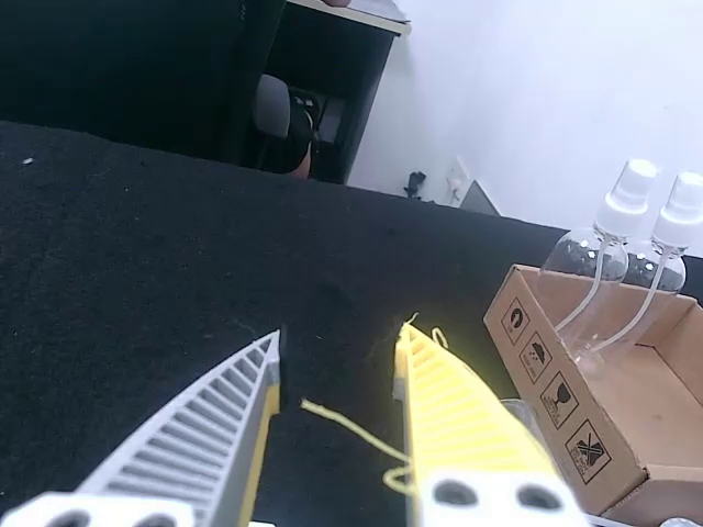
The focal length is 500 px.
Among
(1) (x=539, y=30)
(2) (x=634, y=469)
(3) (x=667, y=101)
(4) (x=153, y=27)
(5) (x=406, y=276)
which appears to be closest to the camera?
(2) (x=634, y=469)

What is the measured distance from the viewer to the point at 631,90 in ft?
3.433

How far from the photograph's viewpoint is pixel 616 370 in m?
0.397

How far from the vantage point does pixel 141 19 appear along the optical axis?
2.053 feet

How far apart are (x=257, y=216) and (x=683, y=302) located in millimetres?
360

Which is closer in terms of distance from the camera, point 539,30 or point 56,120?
point 56,120

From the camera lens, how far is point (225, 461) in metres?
0.088

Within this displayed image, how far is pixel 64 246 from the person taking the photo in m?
0.365

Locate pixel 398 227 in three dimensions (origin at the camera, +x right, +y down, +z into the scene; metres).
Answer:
(0.058, -0.032, 0.502)

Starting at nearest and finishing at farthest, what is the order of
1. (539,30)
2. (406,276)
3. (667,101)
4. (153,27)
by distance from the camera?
(406,276)
(153,27)
(667,101)
(539,30)

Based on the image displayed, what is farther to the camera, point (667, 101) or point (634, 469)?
point (667, 101)

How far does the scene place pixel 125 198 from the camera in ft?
1.407

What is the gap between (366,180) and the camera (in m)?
1.942

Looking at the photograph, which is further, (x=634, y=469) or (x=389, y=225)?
(x=389, y=225)

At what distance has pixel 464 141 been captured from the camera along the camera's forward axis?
166.0 cm

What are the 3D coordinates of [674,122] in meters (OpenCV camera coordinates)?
(0.626, -0.257, 0.935)

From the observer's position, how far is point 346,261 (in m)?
0.432

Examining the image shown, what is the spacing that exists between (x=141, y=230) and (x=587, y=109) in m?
1.103

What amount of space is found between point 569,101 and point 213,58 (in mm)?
913

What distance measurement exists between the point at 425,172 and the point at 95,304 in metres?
1.664

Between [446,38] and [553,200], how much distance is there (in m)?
0.773

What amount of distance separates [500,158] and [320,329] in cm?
125.3

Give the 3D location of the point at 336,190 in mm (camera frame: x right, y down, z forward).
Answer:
(-4, -74, 532)
